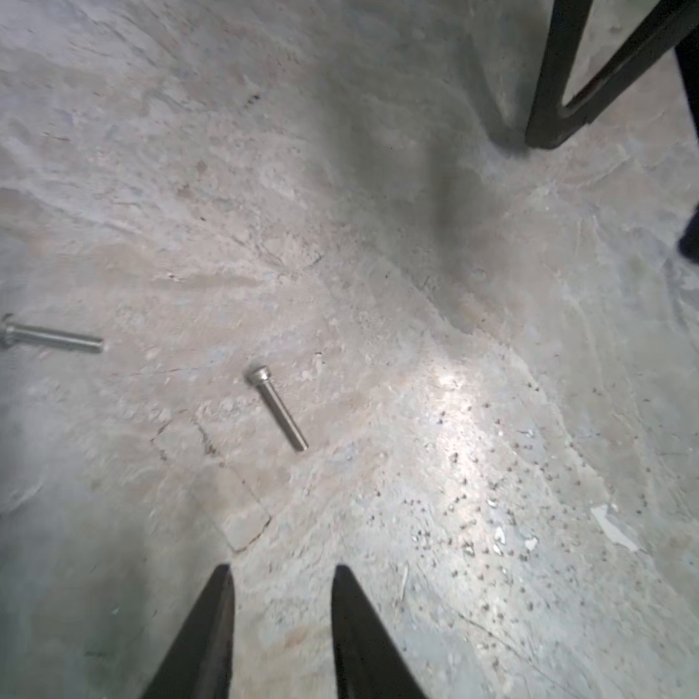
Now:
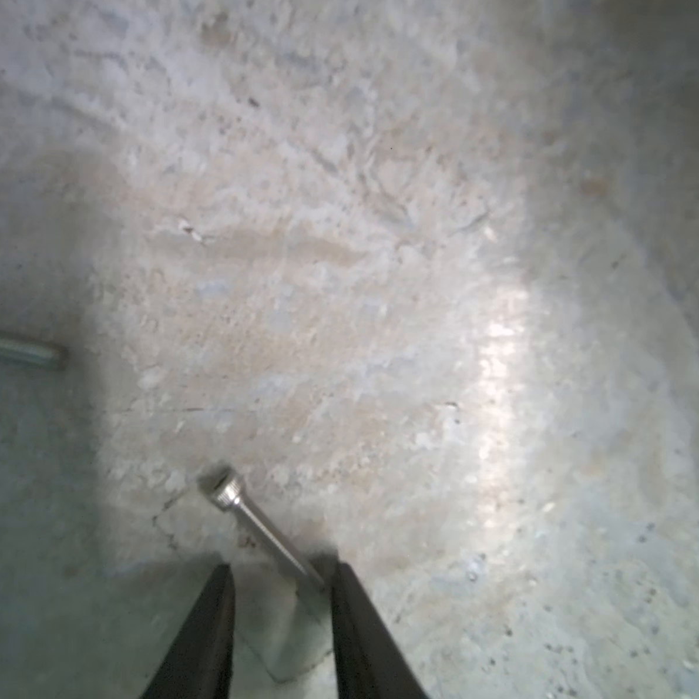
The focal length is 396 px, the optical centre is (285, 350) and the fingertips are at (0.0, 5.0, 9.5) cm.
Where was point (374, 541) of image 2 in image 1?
[286, 441]
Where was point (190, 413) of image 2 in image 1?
[174, 372]
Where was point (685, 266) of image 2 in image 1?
[420, 274]
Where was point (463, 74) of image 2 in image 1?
[298, 202]
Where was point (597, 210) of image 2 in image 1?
[372, 253]
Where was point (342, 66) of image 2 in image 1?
[243, 201]
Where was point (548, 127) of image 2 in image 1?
[341, 220]
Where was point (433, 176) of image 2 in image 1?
[291, 244]
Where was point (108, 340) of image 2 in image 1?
[127, 335]
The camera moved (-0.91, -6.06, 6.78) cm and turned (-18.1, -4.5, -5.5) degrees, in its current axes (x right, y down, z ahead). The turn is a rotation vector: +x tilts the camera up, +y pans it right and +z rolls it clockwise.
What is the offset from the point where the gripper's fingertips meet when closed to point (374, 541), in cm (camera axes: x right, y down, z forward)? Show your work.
Same point in image 1: (286, 441)
Lens distortion: small
Without the rotation = (286, 441) rotated by (18.1, 4.5, 5.5) degrees = (314, 316)
Parallax in y = 316 - 541 = -225 px
Pixels from centre = 316 - 350 = -34 px
Depth = (focal length * move down - pixels from centre * move ahead) / parallax = (396 * (-6.06) - (-34) * 6.78) / (-225) = (-2399.76 - (-230.52)) / (-225) = -2169.24 / (-225) = 9.6 cm
Right of the camera: about 2.2 cm
Down from the camera: about 4.4 cm
Offset = (right, down, depth) - fingertips = (2.2, 4.4, 9.6) - (0.0, 5.0, 9.5) = (2.2, -0.6, 0.1) cm
Would closing now pinch that exact spot? maybe
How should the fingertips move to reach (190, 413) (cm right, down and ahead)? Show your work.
Same point in image 1: (174, 372)
Lens distortion: small
Without the rotation = (174, 372) rotated by (18.1, 4.5, 5.5) degrees = (208, 236)
Parallax in y = 236 - 413 = -177 px
Pixels from centre = 236 - 350 = -114 px
Depth = (focal length * move down - pixels from centre * move ahead) / parallax = (396 * (-6.06) - (-114) * 6.78) / (-177) = (-2399.76 - (-772.92)) / (-177) = -1626.84 / (-177) = 9.2 cm
Right of the camera = (x - centre x) * depth / focal length = (190 - 285) * 9.2 / 396 = -2.2 cm
Down from the camera = (y - centre y) * depth / focal length = (413 - 350) * 9.2 / 396 = 1.5 cm
Offset = (right, down, depth) - fingertips = (-2.2, 1.5, 9.2) - (0.0, 5.0, 9.5) = (-2.2, -3.5, -0.3) cm
Would closing now pinch that exact spot? no
